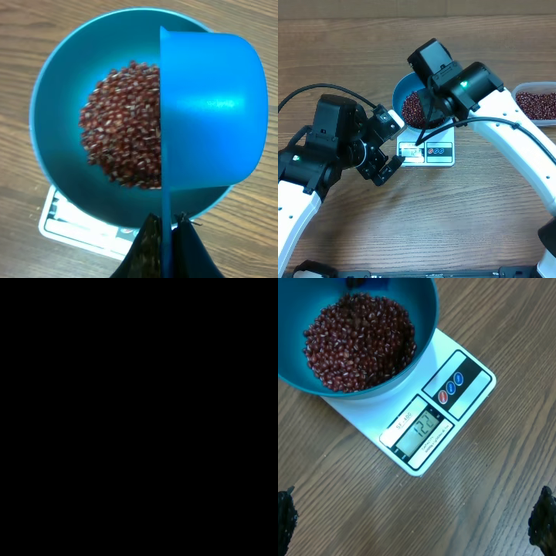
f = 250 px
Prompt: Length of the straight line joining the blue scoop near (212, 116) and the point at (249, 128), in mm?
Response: 17 millimetres.

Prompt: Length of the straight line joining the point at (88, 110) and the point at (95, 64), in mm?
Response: 43 millimetres.

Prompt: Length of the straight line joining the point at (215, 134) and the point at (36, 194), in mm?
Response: 253 millimetres.

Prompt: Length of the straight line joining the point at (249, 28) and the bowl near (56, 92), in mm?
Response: 233 millimetres.

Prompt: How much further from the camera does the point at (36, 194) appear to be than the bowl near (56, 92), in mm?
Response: 80 millimetres.

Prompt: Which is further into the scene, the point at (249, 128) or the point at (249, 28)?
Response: The point at (249, 28).

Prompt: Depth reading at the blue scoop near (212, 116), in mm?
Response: 92 millimetres.

